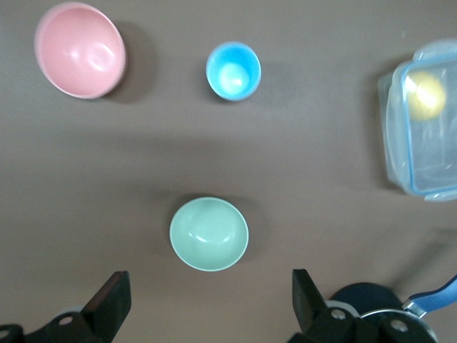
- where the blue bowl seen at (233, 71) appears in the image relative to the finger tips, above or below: Above.
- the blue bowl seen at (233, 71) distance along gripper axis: 13 in.
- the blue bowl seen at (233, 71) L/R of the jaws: Right.
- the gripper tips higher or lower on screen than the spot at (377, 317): Higher.
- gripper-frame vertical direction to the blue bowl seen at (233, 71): Up.
